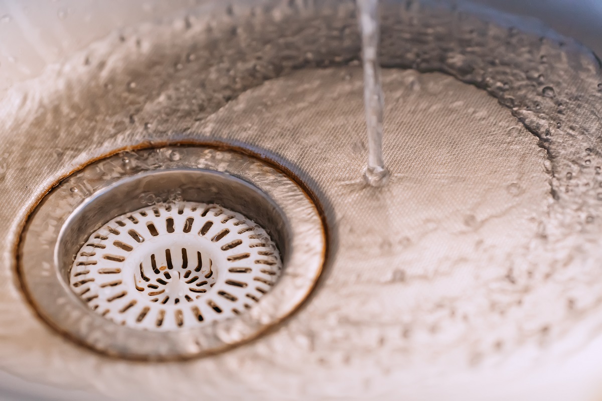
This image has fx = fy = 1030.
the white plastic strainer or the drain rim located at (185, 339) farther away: The white plastic strainer
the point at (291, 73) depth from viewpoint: 43.5 centimetres
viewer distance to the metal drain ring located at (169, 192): 40.6 centimetres
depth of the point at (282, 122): 41.7 centimetres
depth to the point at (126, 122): 41.8 centimetres
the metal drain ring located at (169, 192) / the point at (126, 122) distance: 3.6 centimetres
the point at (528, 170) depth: 38.7 centimetres
